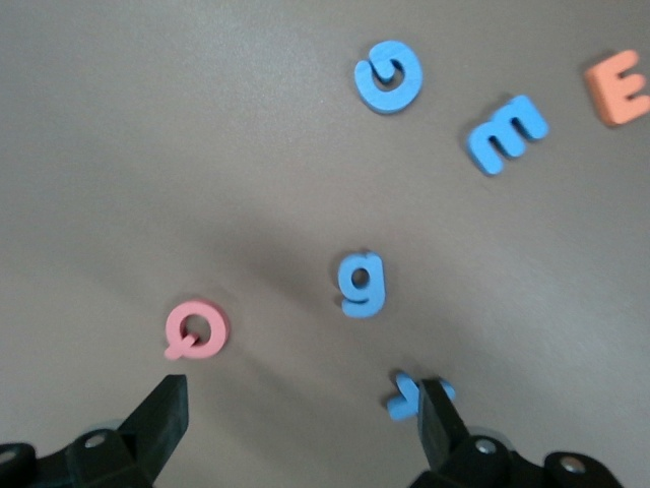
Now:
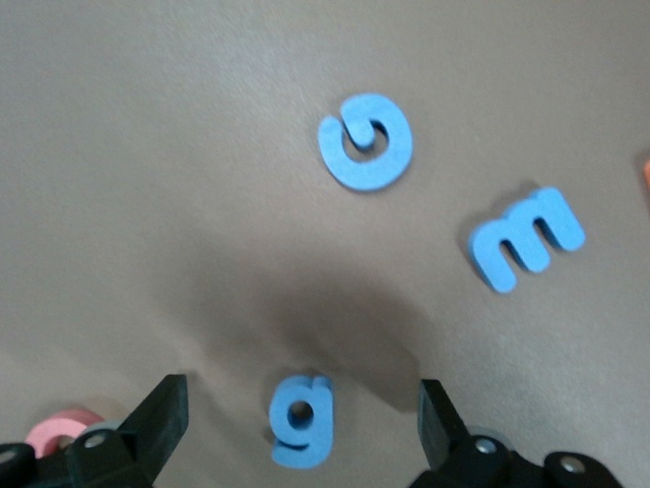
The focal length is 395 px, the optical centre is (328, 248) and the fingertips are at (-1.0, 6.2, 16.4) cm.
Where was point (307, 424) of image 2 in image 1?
[366, 284]
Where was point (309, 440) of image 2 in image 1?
[368, 296]
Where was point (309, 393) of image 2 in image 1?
[365, 262]
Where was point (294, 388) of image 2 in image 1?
[354, 259]
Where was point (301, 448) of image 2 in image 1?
[363, 302]
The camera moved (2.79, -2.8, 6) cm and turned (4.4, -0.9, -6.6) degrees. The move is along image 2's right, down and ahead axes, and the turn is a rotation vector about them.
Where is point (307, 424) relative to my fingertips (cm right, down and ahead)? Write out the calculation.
In image 1: (366, 284)
Lens distortion: small
Without the rotation = (366, 284) rotated by (-4.4, 0.9, 6.6) degrees = (366, 319)
Parallax in y = 319 - 424 = -105 px
Pixels from centre = 319 - 248 = 71 px
Depth = (focal length * move down - pixels from centre * move ahead) / parallax = (395 * (-2.8) - 71 * 6) / (-105) = (-1106 - 426) / (-105) = -1532 / (-105) = 14.6 cm
Right of the camera = (x - centre x) * depth / focal length = (307 - 328) * 14.6 / 395 = -0.8 cm
Down from the camera = (y - centre y) * depth / focal length = (424 - 248) * 14.6 / 395 = 6.5 cm
From the fingertips = (right, down, depth) - fingertips = (-0.8, 6.5, 14.6) - (-1.0, 6.2, 16.4) = (0.2, 0.3, -1.8) cm
Between the fingers? yes
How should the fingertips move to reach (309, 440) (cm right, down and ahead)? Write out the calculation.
In image 1: (368, 296)
Lens distortion: small
Without the rotation = (368, 296) rotated by (-4.4, 0.9, 6.6) degrees = (367, 332)
Parallax in y = 332 - 440 = -108 px
Pixels from centre = 332 - 248 = 84 px
Depth = (focal length * move down - pixels from centre * move ahead) / parallax = (395 * (-2.8) - 84 * 6) / (-108) = (-1106 - 504) / (-108) = -1610 / (-108) = 14.9 cm
Right of the camera = (x - centre x) * depth / focal length = (309 - 328) * 14.9 / 395 = -0.7 cm
Down from the camera = (y - centre y) * depth / focal length = (440 - 248) * 14.9 / 395 = 7.2 cm
From the fingertips = (right, down, depth) - fingertips = (-0.7, 7.2, 14.9) - (-1.0, 6.2, 16.4) = (0.3, 1.0, -1.5) cm
Between the fingers? yes
